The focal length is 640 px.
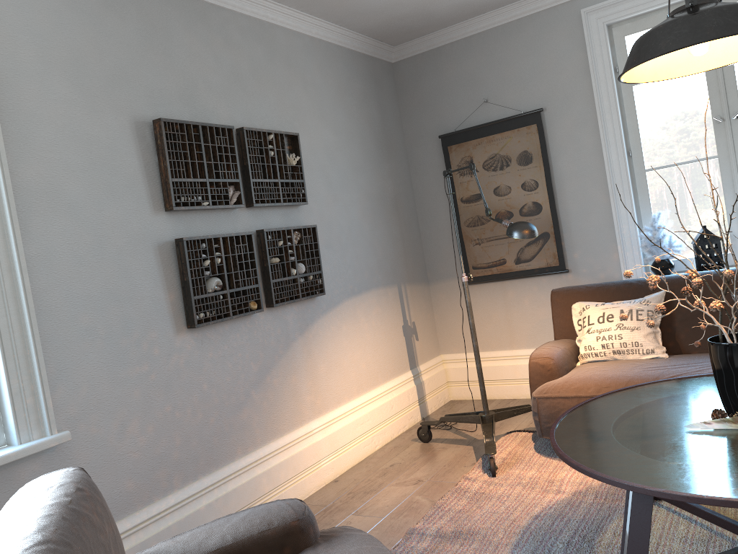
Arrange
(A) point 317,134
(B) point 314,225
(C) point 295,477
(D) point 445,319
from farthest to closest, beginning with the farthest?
1. (D) point 445,319
2. (A) point 317,134
3. (B) point 314,225
4. (C) point 295,477

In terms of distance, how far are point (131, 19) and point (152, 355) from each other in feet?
4.95

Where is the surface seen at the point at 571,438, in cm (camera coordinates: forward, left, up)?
(219, -70, -57)

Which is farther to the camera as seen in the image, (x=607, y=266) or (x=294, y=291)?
(x=607, y=266)

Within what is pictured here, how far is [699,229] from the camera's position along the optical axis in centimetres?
401

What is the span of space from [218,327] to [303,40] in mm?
1955

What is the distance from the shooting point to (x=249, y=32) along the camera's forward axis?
3.56m

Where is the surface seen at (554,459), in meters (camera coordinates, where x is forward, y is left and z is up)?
(3.30, -0.96, -0.96)

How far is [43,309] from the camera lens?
237 cm

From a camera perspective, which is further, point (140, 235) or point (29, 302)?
point (140, 235)

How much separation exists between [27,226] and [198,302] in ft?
2.67

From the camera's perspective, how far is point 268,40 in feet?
12.1

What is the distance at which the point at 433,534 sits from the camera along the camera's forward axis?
264 centimetres

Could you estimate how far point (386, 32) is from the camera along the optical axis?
14.7 feet

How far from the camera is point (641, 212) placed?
417 centimetres

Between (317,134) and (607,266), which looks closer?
(317,134)

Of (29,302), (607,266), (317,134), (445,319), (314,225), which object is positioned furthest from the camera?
(445,319)

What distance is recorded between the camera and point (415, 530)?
8.78ft

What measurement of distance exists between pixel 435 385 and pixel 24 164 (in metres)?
3.25

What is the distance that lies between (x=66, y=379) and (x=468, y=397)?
3.17 meters

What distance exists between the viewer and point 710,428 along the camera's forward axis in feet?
6.77

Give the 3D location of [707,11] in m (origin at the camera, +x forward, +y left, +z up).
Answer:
(1.86, -0.99, 0.76)

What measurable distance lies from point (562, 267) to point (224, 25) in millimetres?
2656
